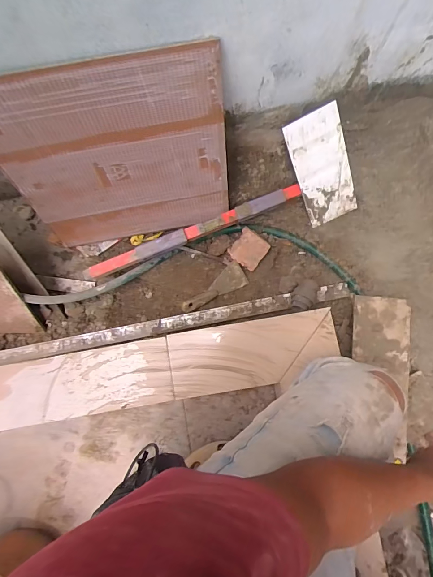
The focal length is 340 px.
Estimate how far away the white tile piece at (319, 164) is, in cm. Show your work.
Opposite edges: (308, 114), (339, 216)
True size parallel to the image plane ≈ 23.0 cm
Size in pixels = √((339 - 308)² + (216 - 114)²) = 107 px
Distance from the camera = focal length × true size / size in pixels = 340 × 23.0 / 107 = 73.1 cm
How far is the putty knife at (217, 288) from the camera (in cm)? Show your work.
Opposite edges: (181, 306), (245, 274)
True size parallel to the image plane ≈ 16.6 cm
Size in pixels = √((245 - 181)² + (306 - 274)²) = 72 px
Distance from the camera = focal length × true size / size in pixels = 340 × 16.6 / 72 = 78.4 cm
